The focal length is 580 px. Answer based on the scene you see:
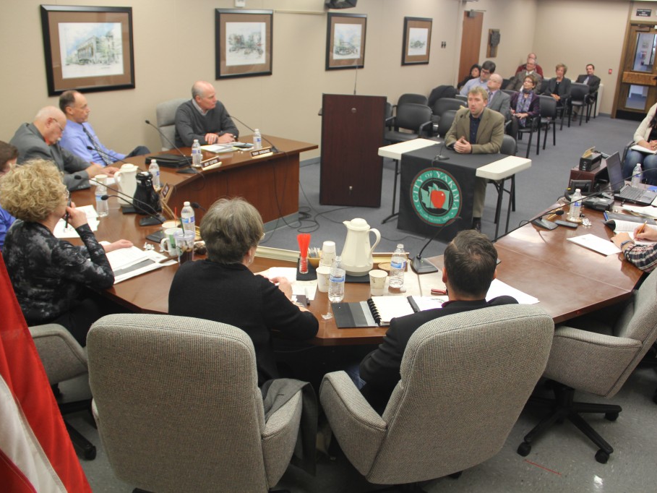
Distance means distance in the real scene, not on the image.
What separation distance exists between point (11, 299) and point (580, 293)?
242 cm

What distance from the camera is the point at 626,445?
263 cm

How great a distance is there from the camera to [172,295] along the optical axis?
79.8 inches

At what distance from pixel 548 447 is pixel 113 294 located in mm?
2028

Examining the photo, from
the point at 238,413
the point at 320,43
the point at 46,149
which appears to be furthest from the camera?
the point at 320,43

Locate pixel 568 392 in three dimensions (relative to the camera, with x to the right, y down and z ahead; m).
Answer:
(1.12, 0.68, 2.68)

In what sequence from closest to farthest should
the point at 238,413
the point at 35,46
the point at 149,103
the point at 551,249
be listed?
1. the point at 238,413
2. the point at 551,249
3. the point at 35,46
4. the point at 149,103

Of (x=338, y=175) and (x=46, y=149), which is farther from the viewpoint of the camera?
(x=338, y=175)

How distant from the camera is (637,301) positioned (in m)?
2.60

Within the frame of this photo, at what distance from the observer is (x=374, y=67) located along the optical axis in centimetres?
803

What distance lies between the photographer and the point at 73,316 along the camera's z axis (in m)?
2.54

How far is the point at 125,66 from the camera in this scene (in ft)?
16.8

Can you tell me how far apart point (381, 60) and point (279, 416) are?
7.10 metres

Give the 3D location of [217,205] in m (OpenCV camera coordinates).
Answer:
(-0.40, -0.15, 2.12)

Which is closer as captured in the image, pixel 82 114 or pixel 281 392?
pixel 281 392

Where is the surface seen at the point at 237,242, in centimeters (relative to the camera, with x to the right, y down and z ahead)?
(-31, -1, 199)

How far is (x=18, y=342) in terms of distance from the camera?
2.95ft

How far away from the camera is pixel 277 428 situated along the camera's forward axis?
5.73ft

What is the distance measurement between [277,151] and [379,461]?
11.6ft

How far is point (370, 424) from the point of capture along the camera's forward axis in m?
1.80

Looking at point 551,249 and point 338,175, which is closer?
point 551,249

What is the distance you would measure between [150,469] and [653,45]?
12.9 metres

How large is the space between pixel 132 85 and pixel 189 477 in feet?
14.1
